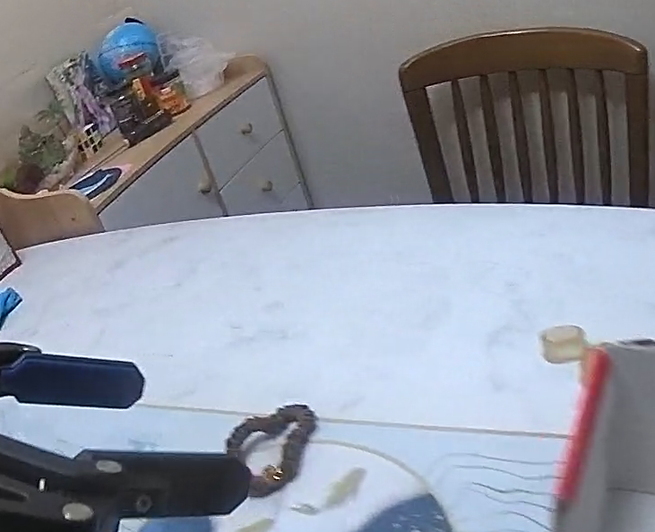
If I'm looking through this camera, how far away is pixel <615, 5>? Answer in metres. 1.092 m
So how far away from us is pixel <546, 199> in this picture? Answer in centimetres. 129.6 cm
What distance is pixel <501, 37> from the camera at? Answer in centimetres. 114.4 cm
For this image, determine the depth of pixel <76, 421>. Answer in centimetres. 59.0 cm
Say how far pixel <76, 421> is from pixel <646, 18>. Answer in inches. 44.0 in
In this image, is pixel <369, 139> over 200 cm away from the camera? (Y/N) N
